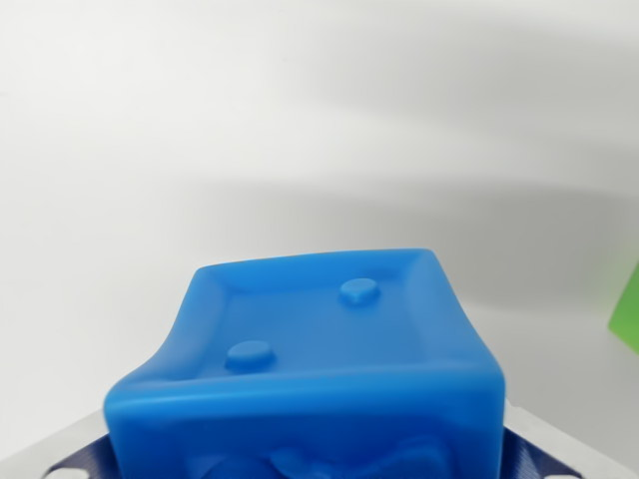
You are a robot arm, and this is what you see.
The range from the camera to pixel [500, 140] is 242 mm.
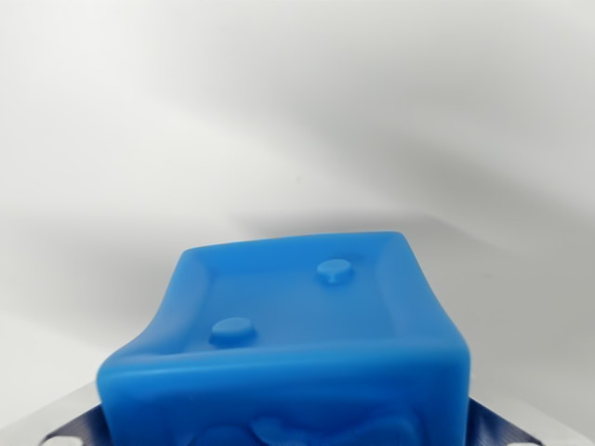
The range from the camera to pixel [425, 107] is 138 mm.
